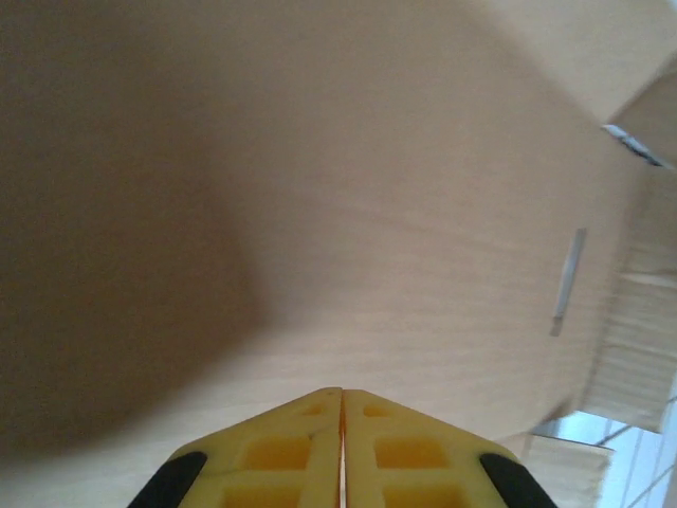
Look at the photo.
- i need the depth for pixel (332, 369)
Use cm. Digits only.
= 12.6
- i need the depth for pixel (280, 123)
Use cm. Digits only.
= 10.1
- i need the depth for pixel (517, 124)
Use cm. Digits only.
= 16.2
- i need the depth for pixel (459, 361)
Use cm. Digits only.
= 16.9
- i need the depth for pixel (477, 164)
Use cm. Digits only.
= 15.1
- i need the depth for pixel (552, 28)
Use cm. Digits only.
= 16.3
